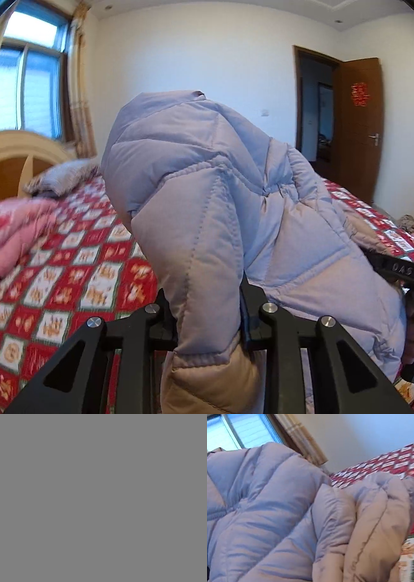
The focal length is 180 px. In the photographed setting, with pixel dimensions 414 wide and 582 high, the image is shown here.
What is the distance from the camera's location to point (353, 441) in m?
2.127

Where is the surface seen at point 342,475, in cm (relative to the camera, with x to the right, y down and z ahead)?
(25.0, -17.8, 138.9)

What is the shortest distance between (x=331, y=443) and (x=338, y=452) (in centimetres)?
16.2

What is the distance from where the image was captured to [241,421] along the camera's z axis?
181.3 cm

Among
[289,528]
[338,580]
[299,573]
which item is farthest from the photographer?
[289,528]

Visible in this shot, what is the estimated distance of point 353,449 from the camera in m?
2.178

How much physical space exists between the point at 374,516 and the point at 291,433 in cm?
209.5

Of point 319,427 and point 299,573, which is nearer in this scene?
point 299,573

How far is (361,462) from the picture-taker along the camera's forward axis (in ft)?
7.217

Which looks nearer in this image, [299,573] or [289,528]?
[299,573]

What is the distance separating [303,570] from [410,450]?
3.855ft

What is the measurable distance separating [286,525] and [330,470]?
2350 mm

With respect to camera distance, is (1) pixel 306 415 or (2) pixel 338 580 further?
(1) pixel 306 415

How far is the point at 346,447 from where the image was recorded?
220.8cm

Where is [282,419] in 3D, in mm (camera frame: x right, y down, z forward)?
(-365, -952, 1967)

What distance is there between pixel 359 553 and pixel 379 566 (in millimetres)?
13

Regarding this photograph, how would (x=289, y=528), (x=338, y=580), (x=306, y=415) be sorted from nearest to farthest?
(x=338, y=580)
(x=289, y=528)
(x=306, y=415)

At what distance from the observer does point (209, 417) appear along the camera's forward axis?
4.869ft

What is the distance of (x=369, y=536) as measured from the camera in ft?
0.292

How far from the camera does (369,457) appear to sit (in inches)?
83.42

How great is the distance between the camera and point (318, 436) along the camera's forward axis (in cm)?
229.9

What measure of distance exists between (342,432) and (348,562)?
227.1 cm

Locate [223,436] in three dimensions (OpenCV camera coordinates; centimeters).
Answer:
(-92.3, -65.6, 159.5)
